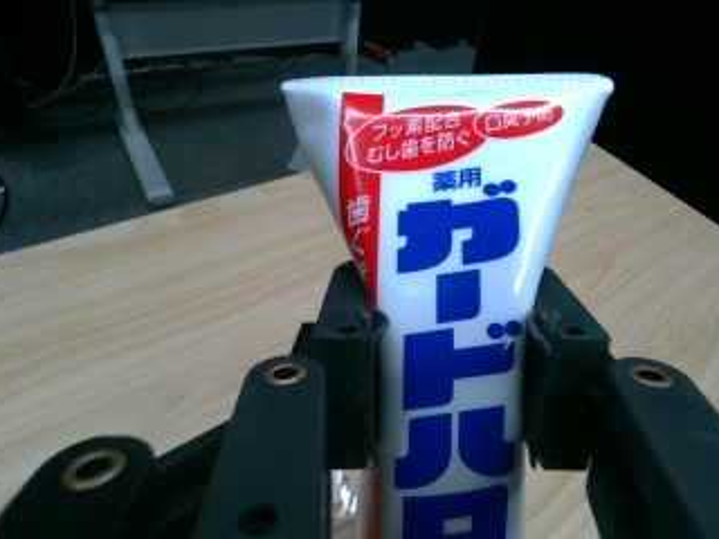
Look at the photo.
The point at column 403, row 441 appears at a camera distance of nine centimetres.
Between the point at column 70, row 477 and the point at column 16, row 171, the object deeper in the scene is the point at column 16, row 171.
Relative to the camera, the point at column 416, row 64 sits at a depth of two hundred twenty-nine centimetres.
